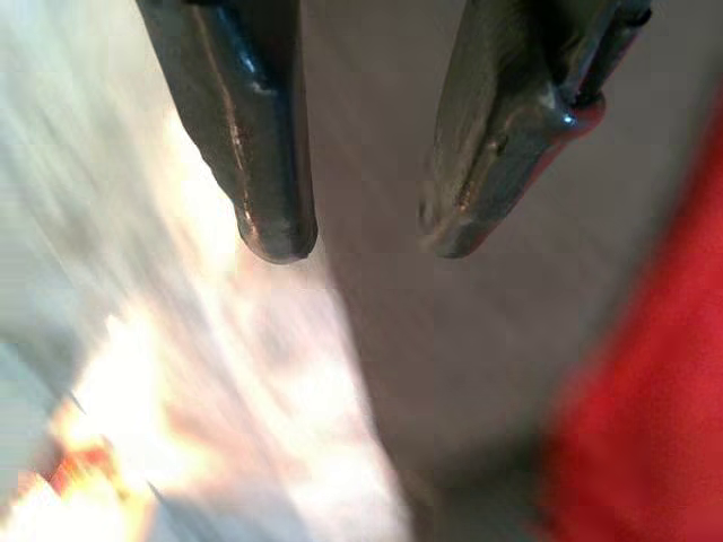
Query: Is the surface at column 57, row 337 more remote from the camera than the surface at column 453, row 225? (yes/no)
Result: Yes
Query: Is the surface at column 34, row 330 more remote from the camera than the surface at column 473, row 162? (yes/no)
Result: Yes
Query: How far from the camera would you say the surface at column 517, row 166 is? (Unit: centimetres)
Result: About 6.3cm
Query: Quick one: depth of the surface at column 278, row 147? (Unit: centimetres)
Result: About 6.0cm
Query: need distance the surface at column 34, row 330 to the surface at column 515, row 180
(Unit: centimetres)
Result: About 106.1cm
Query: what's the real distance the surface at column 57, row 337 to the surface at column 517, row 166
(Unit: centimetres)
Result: About 104.2cm
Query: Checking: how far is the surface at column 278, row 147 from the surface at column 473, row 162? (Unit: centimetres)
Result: About 2.9cm
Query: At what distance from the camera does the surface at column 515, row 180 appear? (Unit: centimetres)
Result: About 6.5cm
